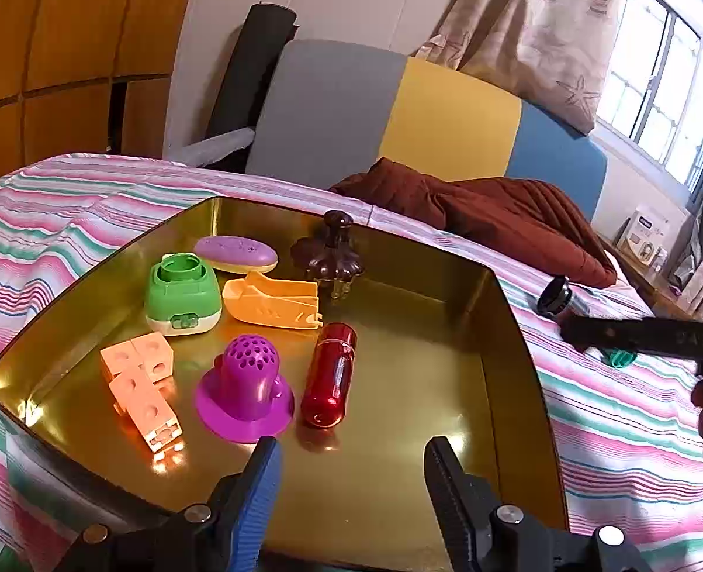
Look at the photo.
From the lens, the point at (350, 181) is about 84.2 cm away.
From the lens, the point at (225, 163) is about 103.0 cm away.
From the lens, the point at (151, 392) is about 14.7 cm away.
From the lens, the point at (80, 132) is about 76.0 cm away.
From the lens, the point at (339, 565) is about 8.3 cm away.
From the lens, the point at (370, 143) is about 98.0 cm away.
